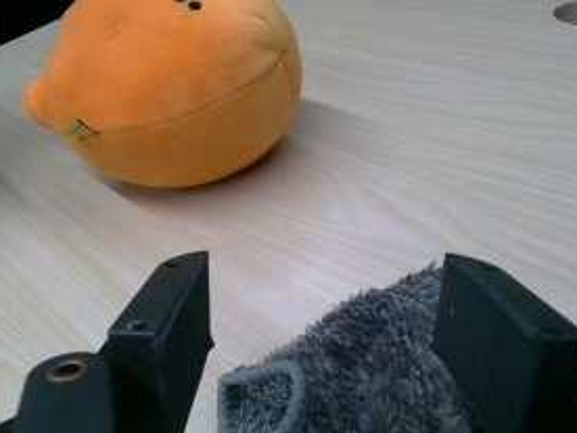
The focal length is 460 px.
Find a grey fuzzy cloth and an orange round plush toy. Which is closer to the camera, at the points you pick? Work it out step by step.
Grey fuzzy cloth: at (360, 417), depth ≈ 13.3 cm
Orange round plush toy: at (170, 88), depth ≈ 21.2 cm
Compare the depths: 13.3 < 21.2
Closer: grey fuzzy cloth
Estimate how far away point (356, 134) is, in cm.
28.4
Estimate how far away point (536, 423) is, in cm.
7.0
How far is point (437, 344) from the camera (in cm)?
11.4
